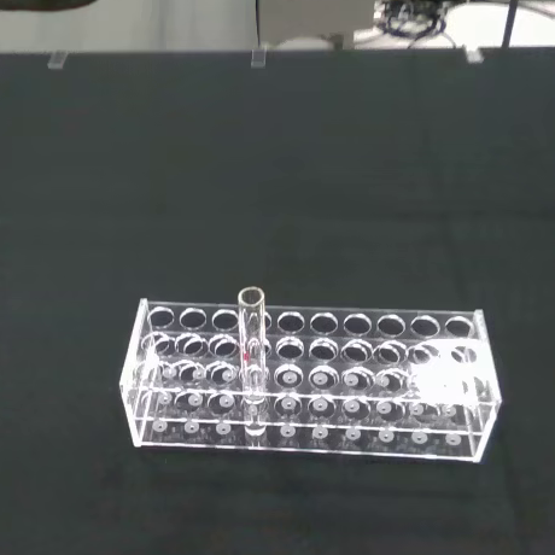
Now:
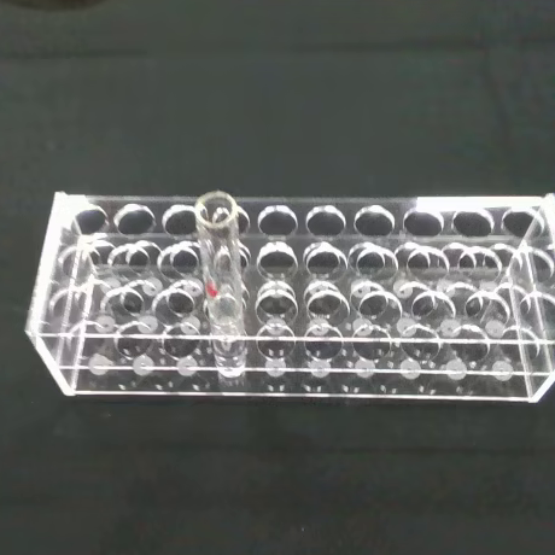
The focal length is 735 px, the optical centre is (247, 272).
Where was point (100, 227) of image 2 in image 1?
[169, 322]
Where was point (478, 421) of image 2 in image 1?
[435, 473]
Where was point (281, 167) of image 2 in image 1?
[295, 294]
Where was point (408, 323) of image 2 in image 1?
[383, 395]
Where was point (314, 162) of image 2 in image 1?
[319, 292]
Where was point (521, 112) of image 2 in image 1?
[473, 263]
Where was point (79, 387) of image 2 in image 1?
[145, 439]
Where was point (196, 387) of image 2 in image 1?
[228, 442]
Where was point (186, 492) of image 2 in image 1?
[220, 515]
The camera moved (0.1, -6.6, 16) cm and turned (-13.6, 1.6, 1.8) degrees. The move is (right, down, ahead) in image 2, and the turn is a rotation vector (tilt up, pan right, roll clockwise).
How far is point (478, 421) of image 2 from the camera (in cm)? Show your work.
Same point in image 1: (435, 473)
Lens distortion: small
With the camera's turn undone = (435, 473) rotated by (13.6, -1.6, -1.8) degrees = (410, 288)
Shift in y = 288 - 421 = -133 px
Pixels from centre = 288 - 272 = 16 px
Depth = (focal length * move down - pixels from centre * move ahead) / shift = (735 * (-6.6) - 16 * 16) / (-133) = (-4851 - 256) / (-133) = -5107 / (-133) = 38.4 cm
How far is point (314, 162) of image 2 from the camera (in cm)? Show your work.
Same point in image 1: (319, 292)
Lens distortion: small
With the camera's turn undone = (319, 292) rotated by (13.6, -1.6, -1.8) degrees = (297, 113)
Shift in y = 113 - 162 = -49 px
Pixels from centre = 113 - 272 = -159 px
Depth = (focal length * move down - pixels from centre * move ahead) / shift = (735 * (-6.6) - (-159) * 16) / (-49) = (-4851 - (-2544)) / (-49) = -2307 / (-49) = 47.1 cm
